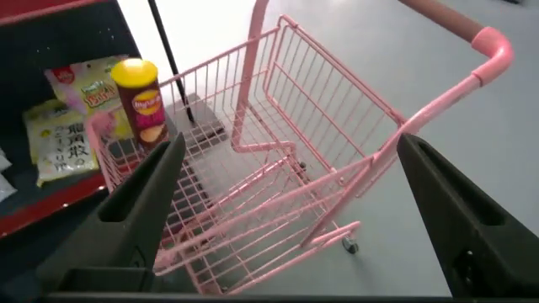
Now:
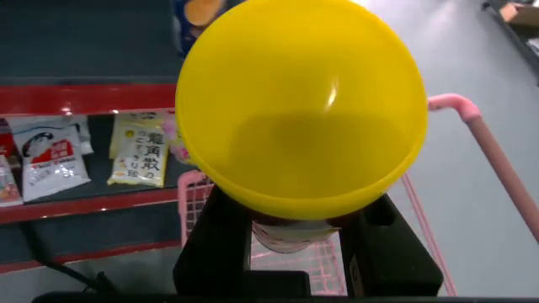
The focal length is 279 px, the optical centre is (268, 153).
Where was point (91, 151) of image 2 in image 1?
[9, 164]
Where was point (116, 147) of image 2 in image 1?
[35, 151]
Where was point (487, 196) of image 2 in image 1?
[439, 92]
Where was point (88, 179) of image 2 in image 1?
[14, 190]
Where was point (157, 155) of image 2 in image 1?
[81, 141]
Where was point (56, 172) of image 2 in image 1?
out of view
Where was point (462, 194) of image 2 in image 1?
[417, 99]
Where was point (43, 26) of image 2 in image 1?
out of view
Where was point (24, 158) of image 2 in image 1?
out of view
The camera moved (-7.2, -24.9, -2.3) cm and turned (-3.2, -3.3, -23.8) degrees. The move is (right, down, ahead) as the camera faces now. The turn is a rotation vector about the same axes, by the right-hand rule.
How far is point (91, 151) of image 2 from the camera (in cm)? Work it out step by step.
Match in image 1: (9, 164)
Lens distortion: small
With the camera's turn undone = (9, 164) rotated by (3.2, 3.3, 23.8) degrees = (54, 51)
Disparity in y = 51 - 151 = -100 px
Pixels from centre = 51 - 153 = -102 px
Depth = (focal length * move down - pixels from centre * move ahead) / disparity = (279 * (-24.9) - (-102) * (-2.3)) / (-100) = (-6947.1 - 234.6) / (-100) = -7181.7 / (-100) = 71.8 cm
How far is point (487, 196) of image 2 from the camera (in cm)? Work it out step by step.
Match in image 1: (439, 92)
Lens distortion: small
With the camera's turn undone = (439, 92) rotated by (3.2, 3.3, 23.8) degrees = (477, 155)
Disparity in y = 155 - 196 = -41 px
Pixels from centre = 155 - 153 = 2 px
Depth = (focal length * move down - pixels from centre * move ahead) / disparity = (279 * (-24.9) - 2 * (-2.3)) / (-41) = (-6947.1 - (-4.6)) / (-41) = -6942.5 / (-41) = 169.3 cm
